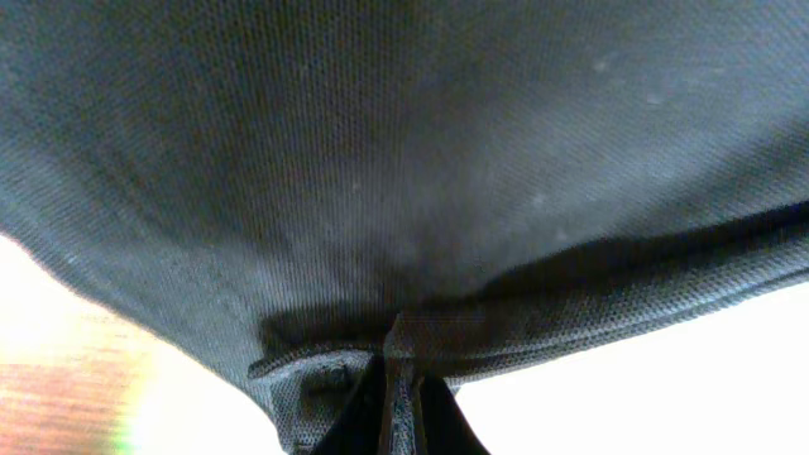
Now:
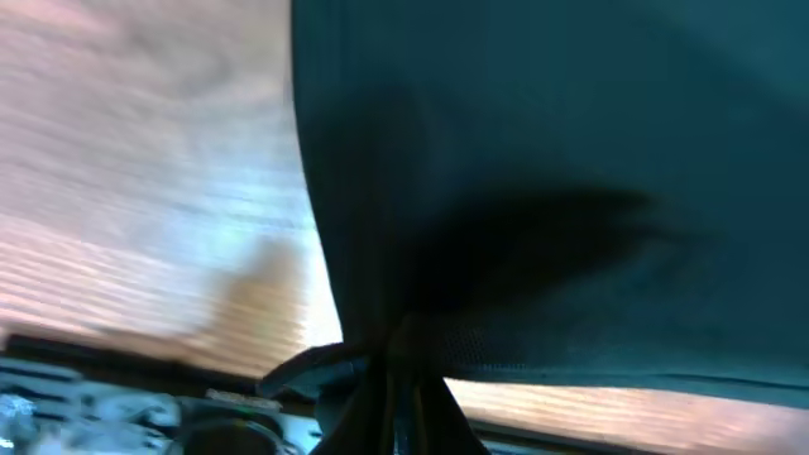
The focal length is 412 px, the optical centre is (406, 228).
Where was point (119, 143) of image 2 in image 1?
out of view
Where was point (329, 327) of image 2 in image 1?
[201, 439]
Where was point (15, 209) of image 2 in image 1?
out of view
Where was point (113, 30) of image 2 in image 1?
out of view
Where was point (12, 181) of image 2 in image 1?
out of view
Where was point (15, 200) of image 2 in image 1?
out of view
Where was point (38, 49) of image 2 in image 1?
out of view
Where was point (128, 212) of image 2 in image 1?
out of view
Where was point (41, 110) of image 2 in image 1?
out of view
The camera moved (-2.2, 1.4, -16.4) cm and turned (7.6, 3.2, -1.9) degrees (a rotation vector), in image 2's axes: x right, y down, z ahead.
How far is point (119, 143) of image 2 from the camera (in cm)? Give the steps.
Same point in image 1: out of view, so can't triangulate
Depth ≈ 21.1 cm
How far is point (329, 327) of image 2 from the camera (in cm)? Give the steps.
Same point in image 1: (201, 439)
Lens distortion: small
With the camera's turn undone = (201, 439) rotated by (-7.6, -3.2, 1.9) degrees = (144, 514)
Shift in y = 514 − 327 = 187 px
Pixels from centre = 514 − 228 = 286 px
Depth = (focal length × move down − pixels from centre × move ahead) / shift = (412 × 1.4 − 286 × (-16.4)) / 187 = (576.8 − (-4690.4)) / 187 = 5267.2 / 187 = 28.2 cm
